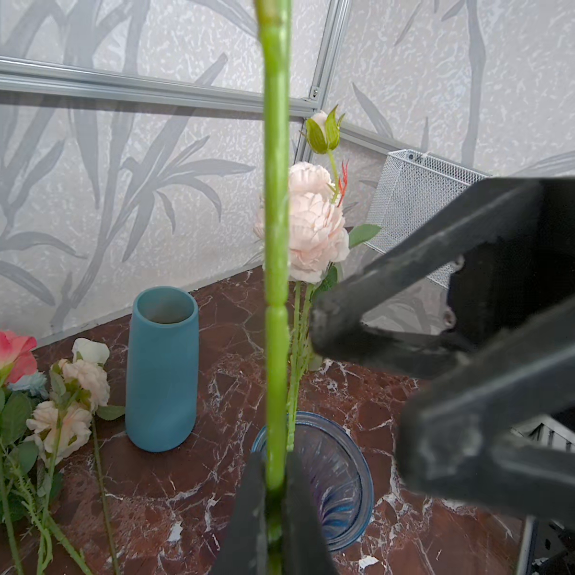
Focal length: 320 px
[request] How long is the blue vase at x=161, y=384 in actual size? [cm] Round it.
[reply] 22
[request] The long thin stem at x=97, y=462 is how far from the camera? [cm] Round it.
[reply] 43
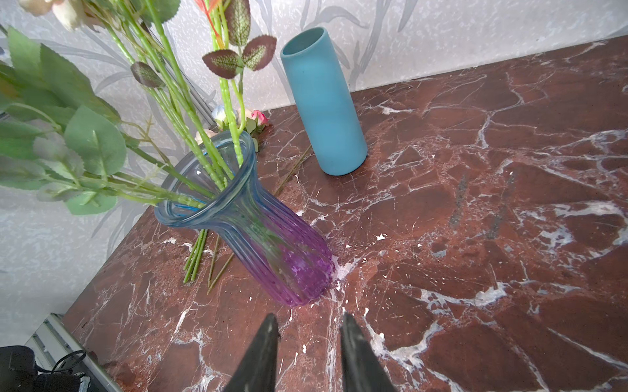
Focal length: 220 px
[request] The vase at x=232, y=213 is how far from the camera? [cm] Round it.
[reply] 18
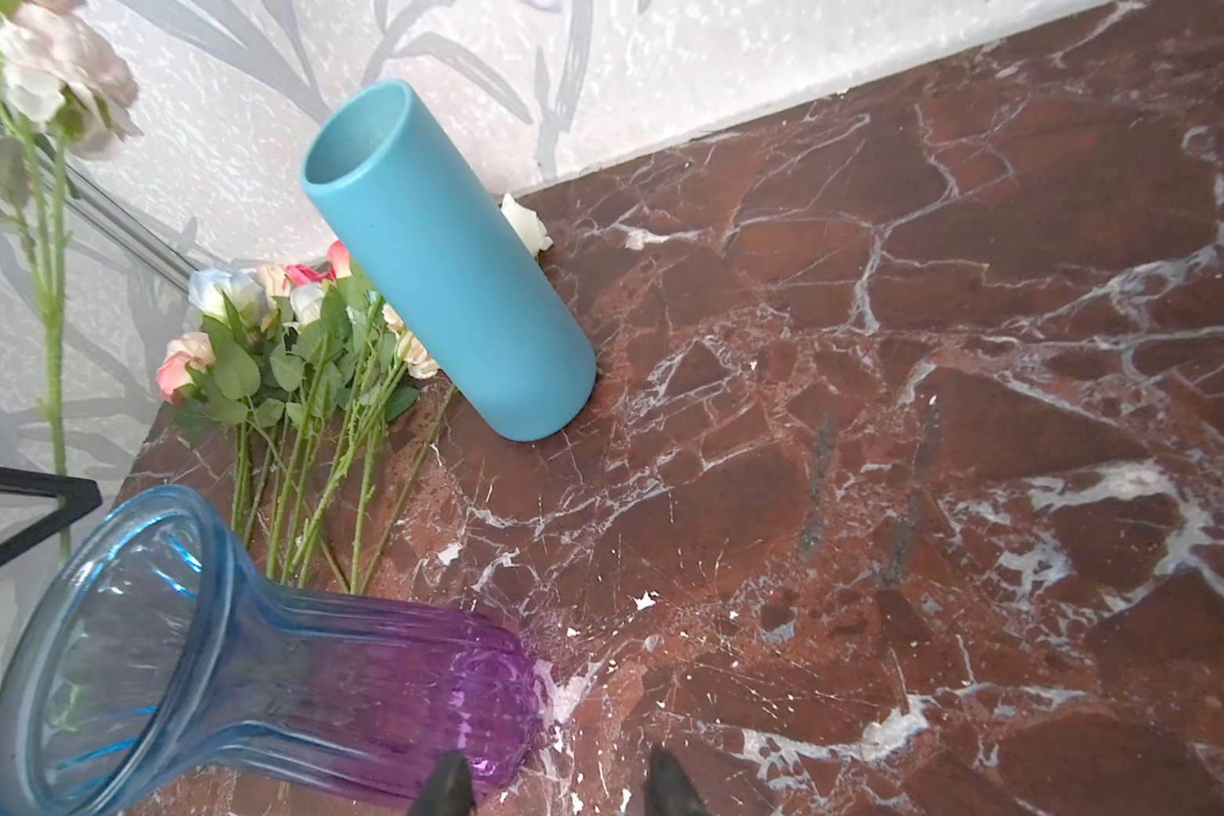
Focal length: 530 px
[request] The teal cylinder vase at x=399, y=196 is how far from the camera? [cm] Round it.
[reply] 25
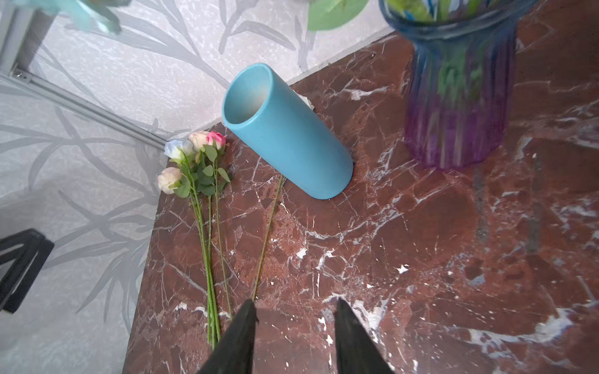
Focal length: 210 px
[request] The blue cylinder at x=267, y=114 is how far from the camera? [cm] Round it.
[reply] 20
